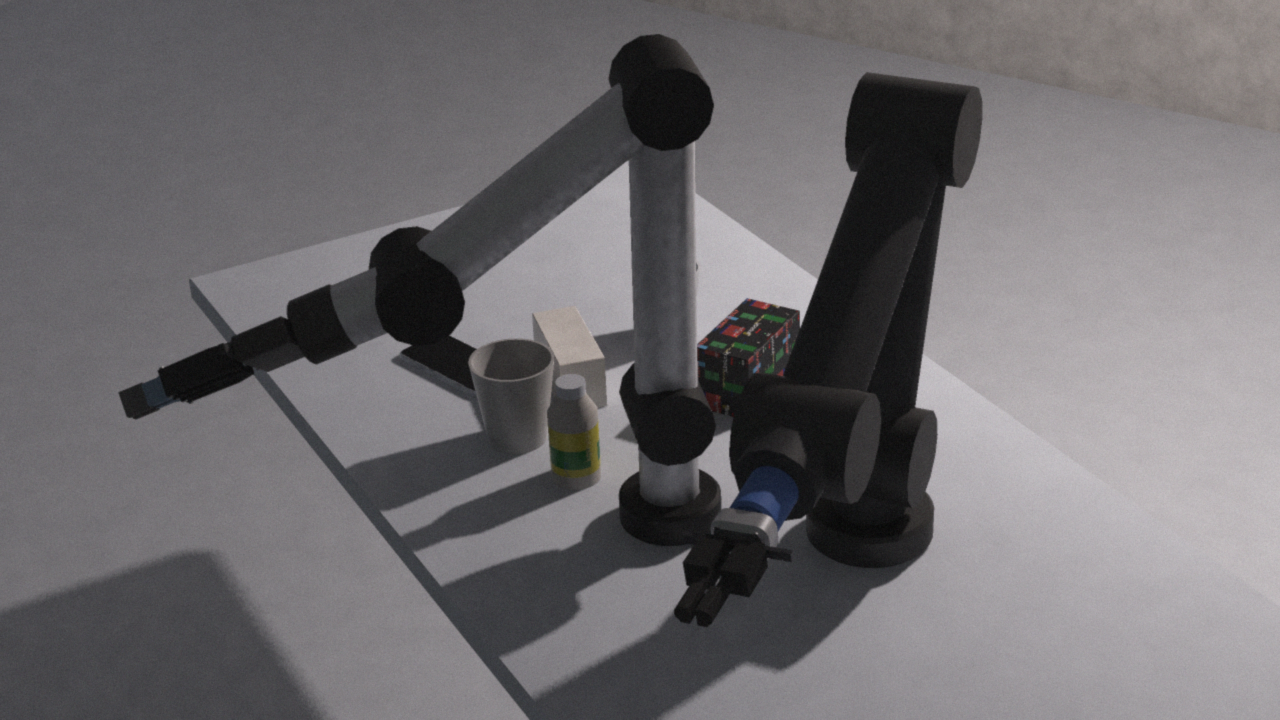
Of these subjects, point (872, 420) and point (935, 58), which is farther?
point (935, 58)

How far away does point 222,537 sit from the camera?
3.195 m

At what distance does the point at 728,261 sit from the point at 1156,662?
87.4cm

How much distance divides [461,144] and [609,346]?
2211 mm

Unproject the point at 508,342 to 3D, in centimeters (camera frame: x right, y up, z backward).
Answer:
(-14.0, 1.9, -216.1)

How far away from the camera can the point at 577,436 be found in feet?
6.729

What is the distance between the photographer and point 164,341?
3750 mm

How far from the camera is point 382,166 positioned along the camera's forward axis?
4384 millimetres

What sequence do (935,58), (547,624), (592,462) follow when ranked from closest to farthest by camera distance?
(547,624), (592,462), (935,58)

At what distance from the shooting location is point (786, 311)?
7.334 feet

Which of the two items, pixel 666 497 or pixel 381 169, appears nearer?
pixel 666 497

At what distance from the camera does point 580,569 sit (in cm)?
196.4

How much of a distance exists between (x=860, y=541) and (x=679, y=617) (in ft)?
1.345

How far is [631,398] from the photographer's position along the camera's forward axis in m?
1.952

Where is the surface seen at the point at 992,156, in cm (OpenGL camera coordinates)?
(74.9, 43.3, -431.3)

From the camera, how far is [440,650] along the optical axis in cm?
292.8

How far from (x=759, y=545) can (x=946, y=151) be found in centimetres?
44.5

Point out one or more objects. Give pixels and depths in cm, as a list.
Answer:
- box (572, 349): 220.9 cm
